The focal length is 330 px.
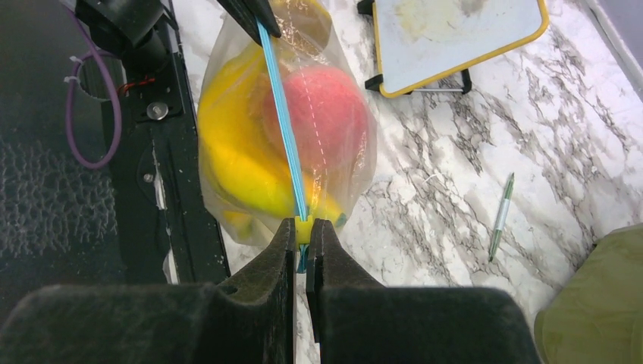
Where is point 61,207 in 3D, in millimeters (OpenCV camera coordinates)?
(-347, 31, 429)

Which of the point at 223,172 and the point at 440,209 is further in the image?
the point at 440,209

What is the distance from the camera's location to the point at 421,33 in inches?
17.88

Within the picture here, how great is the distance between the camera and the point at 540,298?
43.7 centimetres

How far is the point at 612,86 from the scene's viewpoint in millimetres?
545

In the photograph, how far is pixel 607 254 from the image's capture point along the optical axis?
0.393m

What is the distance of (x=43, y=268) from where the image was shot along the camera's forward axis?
40.6cm

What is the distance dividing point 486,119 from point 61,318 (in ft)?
1.852

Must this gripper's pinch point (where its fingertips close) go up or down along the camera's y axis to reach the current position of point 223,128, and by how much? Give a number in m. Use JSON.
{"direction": "up", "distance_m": 0.053}

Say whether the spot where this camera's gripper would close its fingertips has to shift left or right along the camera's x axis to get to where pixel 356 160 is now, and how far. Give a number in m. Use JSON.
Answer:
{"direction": "right", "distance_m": 0.026}

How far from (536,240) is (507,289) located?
8.4cm

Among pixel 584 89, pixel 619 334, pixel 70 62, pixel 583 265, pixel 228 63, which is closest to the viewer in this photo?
pixel 228 63

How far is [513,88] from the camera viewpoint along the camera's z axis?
1.736ft

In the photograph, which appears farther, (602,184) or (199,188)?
(602,184)

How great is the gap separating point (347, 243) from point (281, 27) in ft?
0.993

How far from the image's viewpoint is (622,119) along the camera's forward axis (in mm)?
527

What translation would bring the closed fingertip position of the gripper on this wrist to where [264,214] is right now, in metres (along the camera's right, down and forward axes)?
(-0.025, -0.002, 0.025)

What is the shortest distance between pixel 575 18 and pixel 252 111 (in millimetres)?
674

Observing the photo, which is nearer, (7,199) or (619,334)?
(619,334)

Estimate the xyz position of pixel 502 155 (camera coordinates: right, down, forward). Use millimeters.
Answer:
(269, -43, 493)

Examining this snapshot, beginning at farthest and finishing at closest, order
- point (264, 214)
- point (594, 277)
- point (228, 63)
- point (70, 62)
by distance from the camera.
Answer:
point (70, 62) > point (594, 277) > point (228, 63) > point (264, 214)

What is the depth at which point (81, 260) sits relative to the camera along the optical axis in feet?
1.352

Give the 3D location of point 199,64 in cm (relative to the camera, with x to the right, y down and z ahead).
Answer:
(-19.2, -18.4, 50.4)

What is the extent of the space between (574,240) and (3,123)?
823 millimetres

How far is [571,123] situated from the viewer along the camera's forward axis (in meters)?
0.518

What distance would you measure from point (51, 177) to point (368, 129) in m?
0.459

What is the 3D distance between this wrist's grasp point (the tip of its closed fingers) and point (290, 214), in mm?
19
